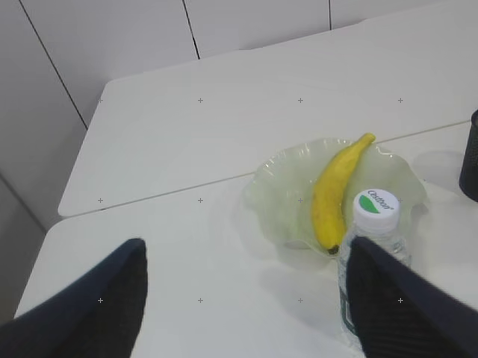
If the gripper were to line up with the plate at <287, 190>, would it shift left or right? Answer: Right.
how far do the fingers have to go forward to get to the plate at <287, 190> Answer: Approx. 38.7 cm.
